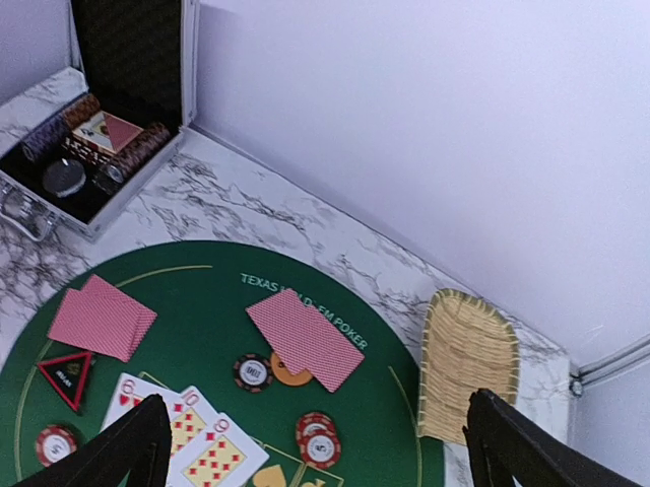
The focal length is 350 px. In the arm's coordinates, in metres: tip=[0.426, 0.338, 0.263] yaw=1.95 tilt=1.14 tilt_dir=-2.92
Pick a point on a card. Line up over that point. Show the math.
Card: pixel (221, 457)
Spot straight below the gripper: (234, 452)
Offset right in the picture ≈ -0.012 m
Offset up in the picture ≈ -0.005 m
Picture right, in the arm's axes = (cos(yaw), sin(yaw)) = (cos(1.95), sin(1.95)) = (-0.370, 0.929)
Picture up, in the arm's axes = (-sin(yaw), cos(yaw)) = (-0.929, -0.370)
Move = offset right × picture right + offset up × picture up = -0.012 × (-0.370, 0.929) + (-0.005) × (-0.929, -0.370) = (0.009, -0.009) m
Target = tip + move = (0.426, 0.338) + (0.009, -0.009) = (0.435, 0.329) m
Length of the move = √(0.009² + (-0.009)²) = 0.013 m
Lined up already (within 0.02 m)? 0.013 < 0.02, so yes
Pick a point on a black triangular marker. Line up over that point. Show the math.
Black triangular marker: pixel (66, 372)
Spot straight below the gripper: (234, 452)
Offset right in the picture ≈ -0.172 m
Offset up in the picture ≈ 0.045 m
Picture right, in the arm's axes = (cos(yaw), sin(yaw)) = (cos(1.95), sin(1.95)) = (-0.370, 0.929)
Picture up, in the arm's axes = (-sin(yaw), cos(yaw)) = (-0.929, -0.370)
Move = offset right × picture right + offset up × picture up = -0.172 × (-0.370, 0.929) + 0.045 × (-0.929, -0.370) = (0.022, -0.176) m
Target = tip + move = (0.426, 0.338) + (0.022, -0.176) = (0.448, 0.162) m
Length of the move = √(0.022² + (-0.176)²) = 0.177 m
Lined up already (within 0.02 m)? 0.177 ≥ 0.02, so no
